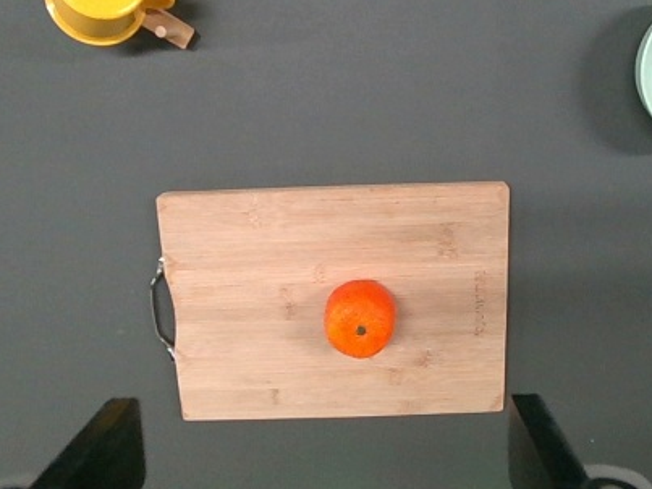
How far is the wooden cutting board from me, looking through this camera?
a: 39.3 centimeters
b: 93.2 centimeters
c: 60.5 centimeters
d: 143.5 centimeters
c
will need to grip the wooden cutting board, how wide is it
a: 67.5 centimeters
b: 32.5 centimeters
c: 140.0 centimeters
b
